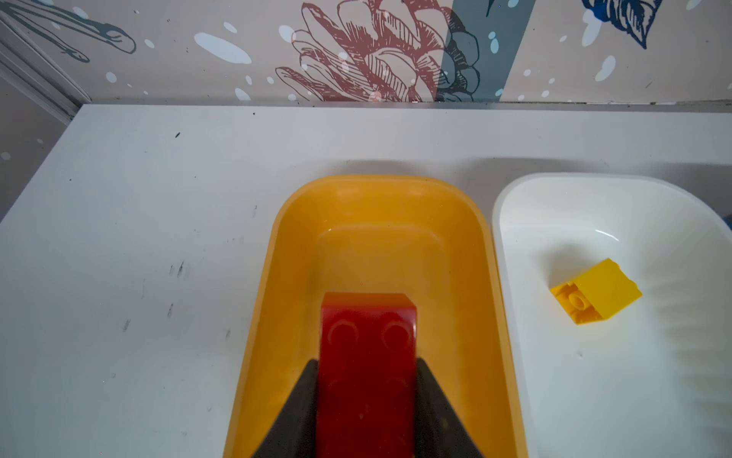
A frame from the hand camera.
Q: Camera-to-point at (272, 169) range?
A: 302 mm.
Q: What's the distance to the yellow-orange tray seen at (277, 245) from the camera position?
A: 193 mm.
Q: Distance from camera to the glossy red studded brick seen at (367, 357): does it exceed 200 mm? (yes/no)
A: No.
